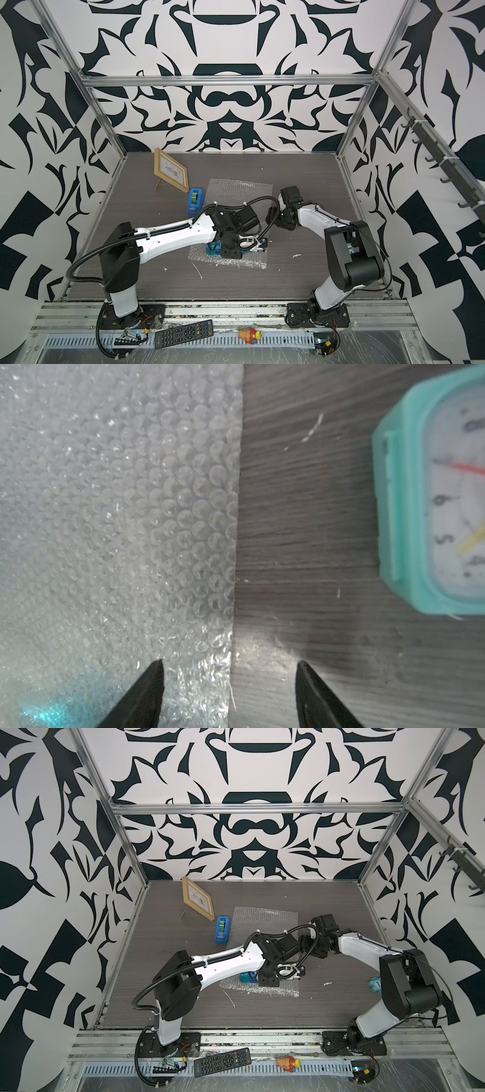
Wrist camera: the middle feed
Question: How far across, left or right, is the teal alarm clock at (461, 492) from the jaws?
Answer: Right: 6.3 cm.

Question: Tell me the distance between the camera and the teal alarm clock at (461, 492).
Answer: Around 5.8 cm.

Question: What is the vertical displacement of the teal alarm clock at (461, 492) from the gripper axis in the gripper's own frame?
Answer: Up: 7.5 cm.

